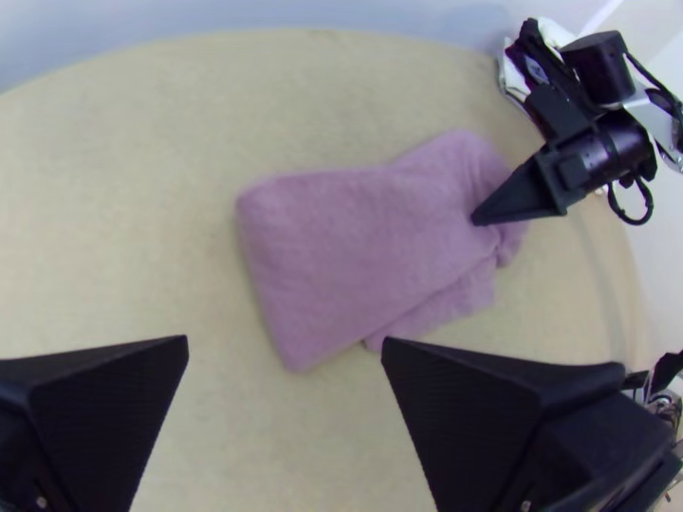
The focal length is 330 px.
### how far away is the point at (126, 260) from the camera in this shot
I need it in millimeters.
198 millimeters

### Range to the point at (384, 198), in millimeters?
245 millimeters

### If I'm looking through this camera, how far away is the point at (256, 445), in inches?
7.6 inches

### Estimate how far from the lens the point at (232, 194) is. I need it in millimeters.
243 millimeters

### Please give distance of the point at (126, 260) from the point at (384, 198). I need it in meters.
0.197 meters

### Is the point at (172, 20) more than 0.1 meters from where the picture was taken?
yes

